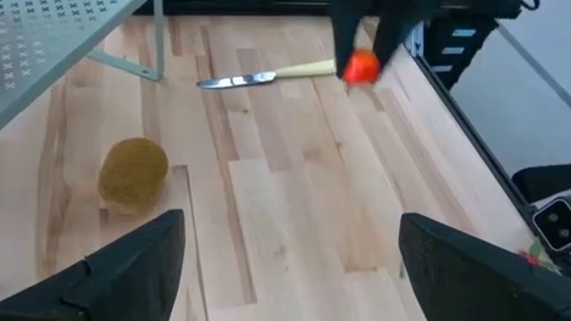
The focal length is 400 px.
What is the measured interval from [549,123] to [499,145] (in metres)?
0.380

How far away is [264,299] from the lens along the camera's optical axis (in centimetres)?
34.0

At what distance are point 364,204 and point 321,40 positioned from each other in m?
0.289

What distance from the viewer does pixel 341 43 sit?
31.4 cm

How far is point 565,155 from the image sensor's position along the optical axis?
1841 mm

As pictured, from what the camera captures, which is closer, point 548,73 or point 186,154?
point 186,154

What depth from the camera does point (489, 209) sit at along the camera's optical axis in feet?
1.494

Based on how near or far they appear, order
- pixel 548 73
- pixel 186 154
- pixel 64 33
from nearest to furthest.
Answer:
pixel 64 33 → pixel 186 154 → pixel 548 73

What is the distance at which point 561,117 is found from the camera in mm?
2015

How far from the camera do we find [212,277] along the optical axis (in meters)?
0.342

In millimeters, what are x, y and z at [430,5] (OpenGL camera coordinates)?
(104, 113, -293)

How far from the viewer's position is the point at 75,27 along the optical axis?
12.09 inches

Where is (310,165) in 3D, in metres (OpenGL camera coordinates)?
(0.027, -0.005, -0.444)

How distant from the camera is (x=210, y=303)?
0.329m

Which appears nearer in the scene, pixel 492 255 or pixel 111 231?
pixel 492 255

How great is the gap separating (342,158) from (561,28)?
2857mm

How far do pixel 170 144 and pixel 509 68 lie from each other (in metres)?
2.264

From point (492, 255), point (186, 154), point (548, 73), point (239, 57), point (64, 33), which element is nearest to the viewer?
point (492, 255)

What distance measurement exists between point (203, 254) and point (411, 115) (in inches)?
13.06

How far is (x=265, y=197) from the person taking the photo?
405mm

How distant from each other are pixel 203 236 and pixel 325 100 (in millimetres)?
247

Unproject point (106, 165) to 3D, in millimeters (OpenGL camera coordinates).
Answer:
(-161, -4, -344)

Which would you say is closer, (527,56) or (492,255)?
(492,255)
